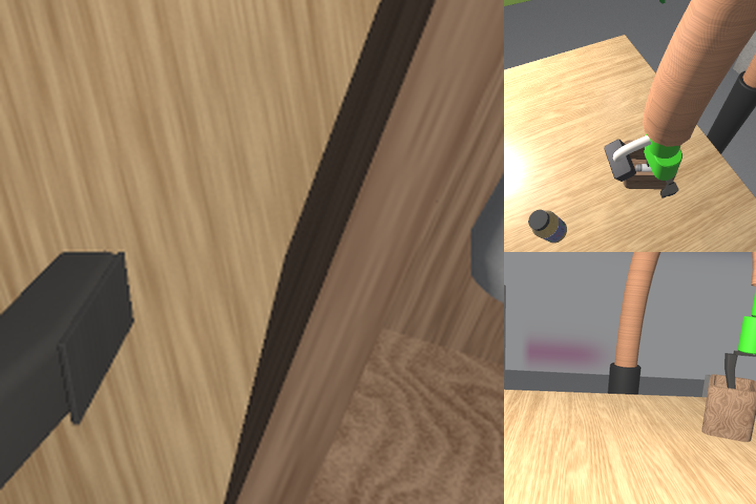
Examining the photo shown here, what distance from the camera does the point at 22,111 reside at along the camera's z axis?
17.2cm

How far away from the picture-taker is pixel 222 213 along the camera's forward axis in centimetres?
17.7

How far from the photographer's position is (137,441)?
208mm

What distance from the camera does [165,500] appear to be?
0.21 m

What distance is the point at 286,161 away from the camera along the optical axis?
16.9 centimetres

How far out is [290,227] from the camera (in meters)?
0.18
